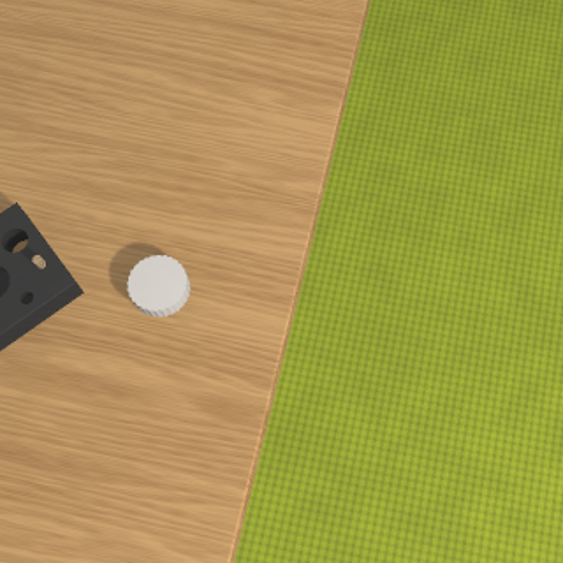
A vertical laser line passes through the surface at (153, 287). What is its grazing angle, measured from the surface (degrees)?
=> 90
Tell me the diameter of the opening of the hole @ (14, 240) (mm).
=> 24
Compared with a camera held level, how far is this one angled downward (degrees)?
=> 70
